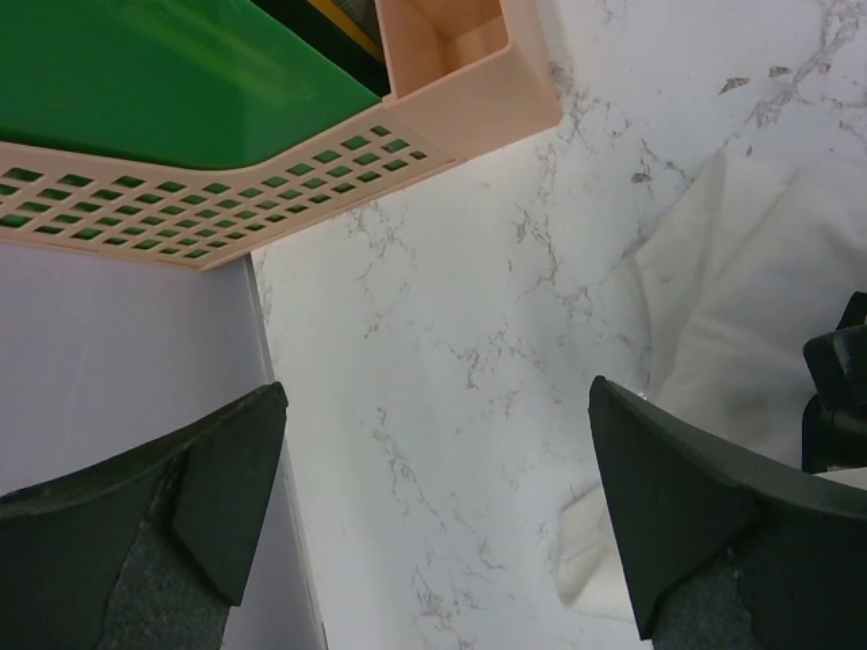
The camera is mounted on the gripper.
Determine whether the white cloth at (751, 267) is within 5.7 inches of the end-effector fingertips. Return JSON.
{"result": false}

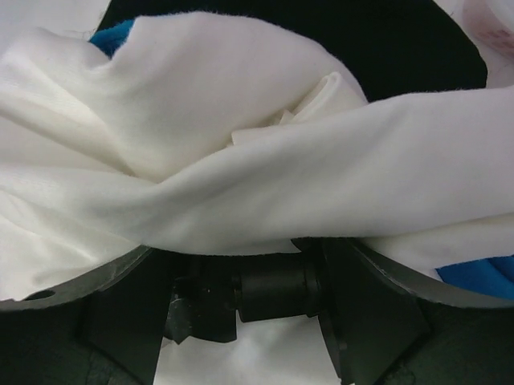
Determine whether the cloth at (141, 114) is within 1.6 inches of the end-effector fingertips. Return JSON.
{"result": false}

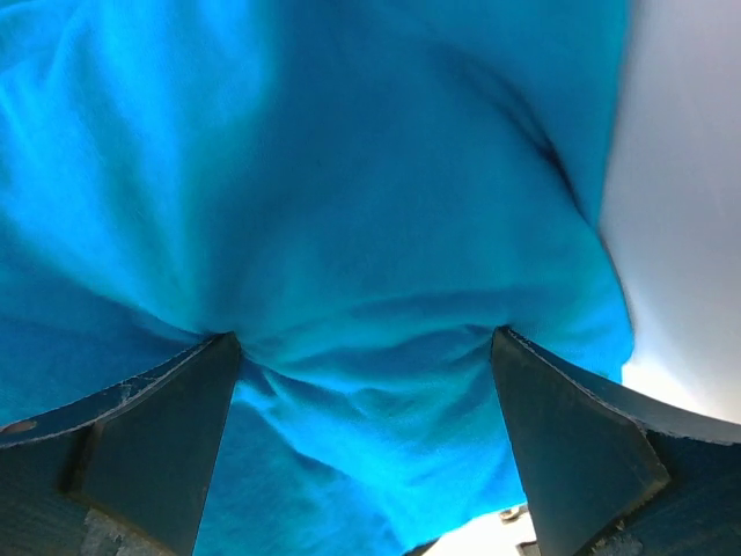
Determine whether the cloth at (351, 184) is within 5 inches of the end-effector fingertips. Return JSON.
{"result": true}

